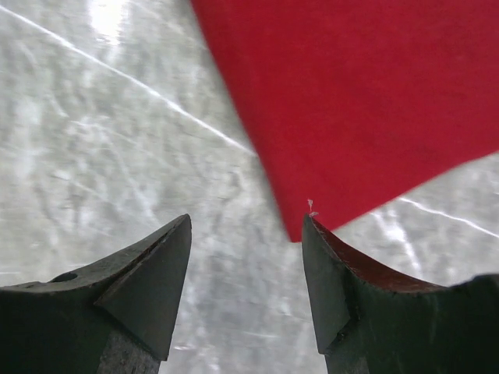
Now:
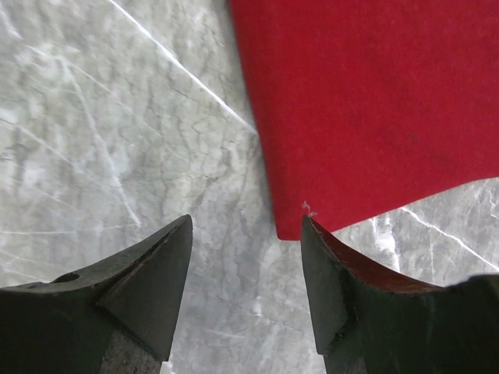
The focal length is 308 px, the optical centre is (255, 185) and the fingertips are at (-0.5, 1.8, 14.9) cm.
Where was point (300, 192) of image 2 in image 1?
[298, 198]
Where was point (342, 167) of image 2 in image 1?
[334, 171]
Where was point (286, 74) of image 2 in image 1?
[269, 104]
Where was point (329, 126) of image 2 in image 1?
[313, 140]
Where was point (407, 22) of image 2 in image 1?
[365, 42]
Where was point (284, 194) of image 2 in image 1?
[286, 202]
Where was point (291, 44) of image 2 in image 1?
[269, 80]
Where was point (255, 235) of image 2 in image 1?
[271, 242]
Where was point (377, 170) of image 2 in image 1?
[366, 169]
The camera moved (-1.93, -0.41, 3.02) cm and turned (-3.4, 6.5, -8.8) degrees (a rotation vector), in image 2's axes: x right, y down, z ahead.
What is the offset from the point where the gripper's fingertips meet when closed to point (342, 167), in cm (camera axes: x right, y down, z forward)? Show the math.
Match in image 1: (334, 171)
Lens distortion: small
With the camera's turn undone = (334, 171) rotated by (3.4, -6.5, 8.8) degrees = (301, 163)
Disparity in x = 301 - 342 = -41 px
Pixels from centre = 301 - 255 = 46 px
Depth = (focal length · move right - pixels from centre · move ahead) / disparity = (308 · (-1.93) - 46 · 3.02) / (-41) = (-594.44 - 138.92) / (-41) = -733.36 / (-41) = 17.9 cm
Right of the camera = (x - centre x) · depth / focal length = (342 - 255) · 17.9 / 308 = 5.1 cm
Down from the camera = (y - centre y) · depth / focal length = (167 - 185) · 17.9 / 308 = -1.0 cm
Offset = (right, down, depth) - fingertips = (5.1, -1.0, 17.9) - (-0.5, 1.8, 14.9) = (5.6, -2.8, 3.0) cm
Would closing now pinch that exact spot? no
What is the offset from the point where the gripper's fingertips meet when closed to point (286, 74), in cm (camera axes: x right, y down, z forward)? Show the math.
Match in image 1: (269, 104)
Lens distortion: small
With the camera's turn undone = (269, 104) rotated by (3.4, -6.5, 8.8) degrees = (248, 85)
Disparity in x = 248 - 286 = -38 px
Pixels from centre = 248 - 255 = -7 px
Depth = (focal length · move right - pixels from centre · move ahead) / disparity = (308 · (-1.93) - (-7) · 3.02) / (-38) = (-594.44 - (-21.14)) / (-38) = -573.3 / (-38) = 15.1 cm
Right of the camera = (x - centre x) · depth / focal length = (286 - 255) · 15.1 / 308 = 1.5 cm
Down from the camera = (y - centre y) · depth / focal length = (74 - 185) · 15.1 / 308 = -5.4 cm
Offset = (right, down, depth) - fingertips = (1.5, -5.4, 15.1) - (-0.5, 1.8, 14.9) = (2.0, -7.2, 0.2) cm
Would closing now pinch that exact spot? no
